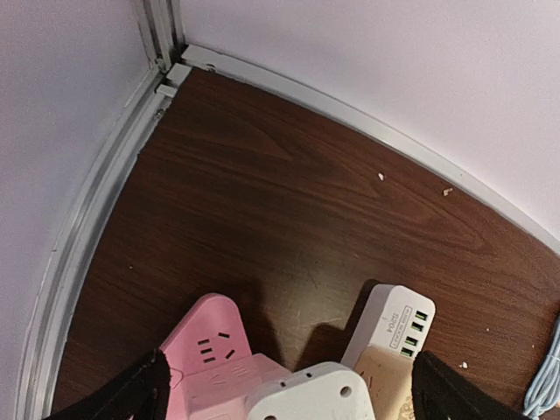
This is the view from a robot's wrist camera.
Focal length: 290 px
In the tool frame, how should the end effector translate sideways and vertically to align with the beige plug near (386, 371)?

57 mm to the right, 59 mm down

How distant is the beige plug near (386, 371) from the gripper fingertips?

91 mm

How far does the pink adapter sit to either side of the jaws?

48 mm to the left

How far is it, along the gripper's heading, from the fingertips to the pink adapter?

51 mm

